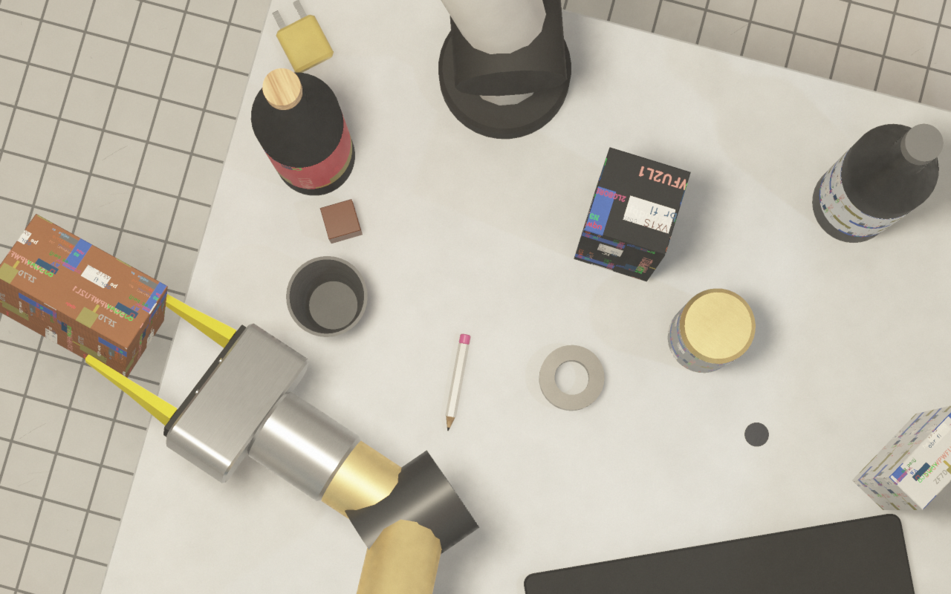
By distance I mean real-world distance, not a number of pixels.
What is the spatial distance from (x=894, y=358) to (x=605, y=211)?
35.5cm

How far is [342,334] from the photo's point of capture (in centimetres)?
182.0

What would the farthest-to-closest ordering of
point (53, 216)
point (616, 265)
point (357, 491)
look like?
point (53, 216)
point (616, 265)
point (357, 491)

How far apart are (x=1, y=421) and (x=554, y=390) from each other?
3.230ft

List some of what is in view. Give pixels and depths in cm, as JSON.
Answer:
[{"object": "box", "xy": [80, 295], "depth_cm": 159.8}, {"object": "pencil", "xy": [457, 379], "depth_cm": 180.6}]

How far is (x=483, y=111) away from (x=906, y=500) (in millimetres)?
518

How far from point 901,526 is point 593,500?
11.11 inches

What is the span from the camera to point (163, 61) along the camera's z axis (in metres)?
2.55

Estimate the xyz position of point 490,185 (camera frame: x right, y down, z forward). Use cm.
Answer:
(1.4, -10.4, 183.5)

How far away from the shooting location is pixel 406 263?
5.995 ft

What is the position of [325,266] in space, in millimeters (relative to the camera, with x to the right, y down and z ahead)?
(-136, -28, 1770)

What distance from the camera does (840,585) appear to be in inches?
70.10

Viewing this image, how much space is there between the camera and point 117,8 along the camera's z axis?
256.2 cm

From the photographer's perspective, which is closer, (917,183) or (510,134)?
(917,183)

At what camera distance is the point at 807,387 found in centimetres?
181.2

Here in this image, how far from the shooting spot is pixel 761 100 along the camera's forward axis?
6.044 ft

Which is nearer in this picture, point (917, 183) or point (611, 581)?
point (917, 183)

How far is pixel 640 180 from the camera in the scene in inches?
64.57
